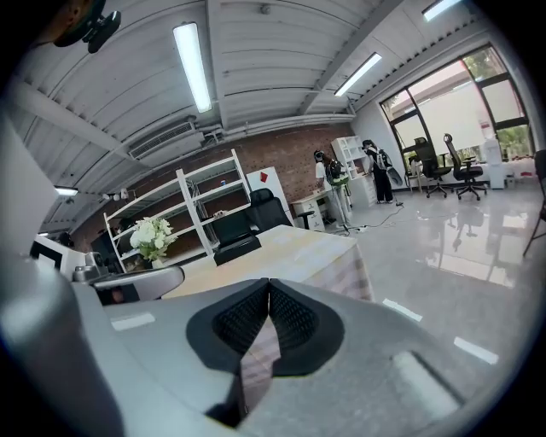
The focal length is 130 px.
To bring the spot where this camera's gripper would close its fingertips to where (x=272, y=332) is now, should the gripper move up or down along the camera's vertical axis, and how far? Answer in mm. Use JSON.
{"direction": "down", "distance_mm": 226}

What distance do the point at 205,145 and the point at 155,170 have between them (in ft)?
4.082

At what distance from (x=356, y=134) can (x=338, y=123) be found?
26.88 inches

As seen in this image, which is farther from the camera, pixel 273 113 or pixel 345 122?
pixel 345 122

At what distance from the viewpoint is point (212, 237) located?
2.435m

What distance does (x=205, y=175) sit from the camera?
2.235 m

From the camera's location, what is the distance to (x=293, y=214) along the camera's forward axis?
286.6 centimetres

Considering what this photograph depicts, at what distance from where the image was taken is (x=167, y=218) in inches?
91.45

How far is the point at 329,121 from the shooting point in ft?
9.747

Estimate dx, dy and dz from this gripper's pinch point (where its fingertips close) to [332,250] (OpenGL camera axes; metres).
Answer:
(0.183, -0.045, -0.232)

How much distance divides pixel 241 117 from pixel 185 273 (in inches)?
118.74

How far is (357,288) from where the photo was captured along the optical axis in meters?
0.321

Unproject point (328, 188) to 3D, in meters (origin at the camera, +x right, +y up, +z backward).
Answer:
(1.042, 0.491, -2.142)

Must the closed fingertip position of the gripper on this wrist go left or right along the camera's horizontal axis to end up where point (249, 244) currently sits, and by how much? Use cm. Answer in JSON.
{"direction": "left", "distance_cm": 8.7}

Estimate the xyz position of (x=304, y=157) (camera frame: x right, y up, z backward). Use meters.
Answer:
(0.854, 1.430, -2.938)

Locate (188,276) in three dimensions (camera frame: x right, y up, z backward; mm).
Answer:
(-375, -279, -508)

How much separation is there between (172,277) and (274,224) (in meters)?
1.459

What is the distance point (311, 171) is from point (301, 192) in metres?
0.621

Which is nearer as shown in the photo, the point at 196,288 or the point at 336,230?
the point at 196,288

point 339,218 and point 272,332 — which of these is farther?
point 339,218

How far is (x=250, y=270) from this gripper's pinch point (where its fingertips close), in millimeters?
326

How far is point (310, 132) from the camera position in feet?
9.733

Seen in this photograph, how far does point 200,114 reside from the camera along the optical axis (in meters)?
1.822

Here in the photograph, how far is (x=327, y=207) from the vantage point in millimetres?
2876

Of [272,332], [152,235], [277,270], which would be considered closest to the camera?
[272,332]

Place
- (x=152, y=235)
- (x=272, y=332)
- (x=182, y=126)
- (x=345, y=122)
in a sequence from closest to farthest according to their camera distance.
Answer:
(x=272, y=332), (x=152, y=235), (x=182, y=126), (x=345, y=122)

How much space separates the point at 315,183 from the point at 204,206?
8.448 feet
